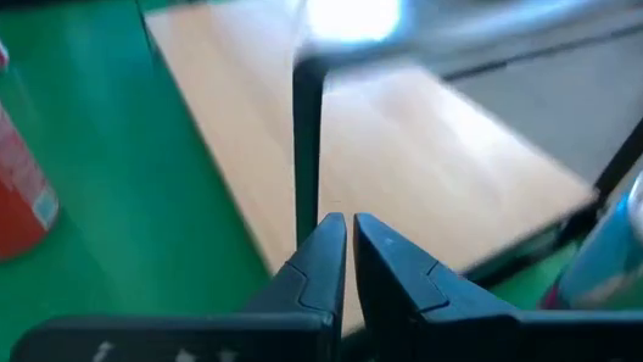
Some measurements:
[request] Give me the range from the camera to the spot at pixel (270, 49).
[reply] 36.4 centimeters
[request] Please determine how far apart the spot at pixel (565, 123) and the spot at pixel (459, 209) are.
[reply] 168.8 centimeters
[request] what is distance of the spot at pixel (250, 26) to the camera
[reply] 39.9 centimeters
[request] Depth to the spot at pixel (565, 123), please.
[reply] 161.6 centimeters
